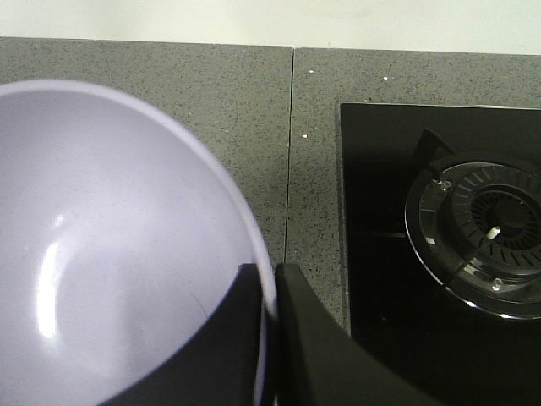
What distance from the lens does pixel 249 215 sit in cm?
12.0

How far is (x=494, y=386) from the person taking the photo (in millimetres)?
336

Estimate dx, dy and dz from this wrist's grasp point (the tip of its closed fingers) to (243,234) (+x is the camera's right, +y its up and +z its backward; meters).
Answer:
(-0.008, 0.016, -0.010)

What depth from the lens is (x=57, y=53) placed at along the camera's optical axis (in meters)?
0.601

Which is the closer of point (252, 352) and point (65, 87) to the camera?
point (252, 352)

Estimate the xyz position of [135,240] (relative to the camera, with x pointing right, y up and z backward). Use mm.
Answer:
(-51, -19, -158)

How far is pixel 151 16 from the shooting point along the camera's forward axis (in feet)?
1.838

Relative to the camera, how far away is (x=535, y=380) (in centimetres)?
33.8

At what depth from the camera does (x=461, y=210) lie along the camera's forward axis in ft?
1.284

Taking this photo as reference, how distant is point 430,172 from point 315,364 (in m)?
0.410

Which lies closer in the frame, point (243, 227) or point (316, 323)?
point (316, 323)

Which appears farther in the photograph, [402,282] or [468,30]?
[468,30]

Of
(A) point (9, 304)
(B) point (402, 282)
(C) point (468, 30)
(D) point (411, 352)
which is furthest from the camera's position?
(C) point (468, 30)

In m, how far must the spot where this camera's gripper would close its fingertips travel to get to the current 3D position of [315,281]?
0.284

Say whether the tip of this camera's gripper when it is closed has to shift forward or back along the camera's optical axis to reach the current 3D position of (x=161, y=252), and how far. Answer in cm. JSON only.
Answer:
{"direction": "forward", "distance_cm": 3.4}

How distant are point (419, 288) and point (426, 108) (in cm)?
23.3

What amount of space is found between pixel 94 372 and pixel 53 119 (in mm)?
90

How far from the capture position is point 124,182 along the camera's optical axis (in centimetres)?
15.2

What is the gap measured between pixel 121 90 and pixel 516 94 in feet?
1.644

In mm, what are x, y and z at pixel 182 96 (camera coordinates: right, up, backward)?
(-114, 120, -539)

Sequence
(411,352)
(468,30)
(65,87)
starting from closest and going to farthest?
1. (65,87)
2. (411,352)
3. (468,30)

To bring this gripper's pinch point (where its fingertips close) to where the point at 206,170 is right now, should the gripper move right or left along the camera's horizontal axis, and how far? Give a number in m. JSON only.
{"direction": "left", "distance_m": 0.020}

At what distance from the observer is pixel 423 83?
0.538 m

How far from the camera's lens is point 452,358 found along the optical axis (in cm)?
34.9

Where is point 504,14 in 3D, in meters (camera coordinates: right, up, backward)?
(0.292, 0.218, -0.528)

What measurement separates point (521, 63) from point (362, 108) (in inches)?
9.10

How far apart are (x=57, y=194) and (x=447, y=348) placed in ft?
1.080
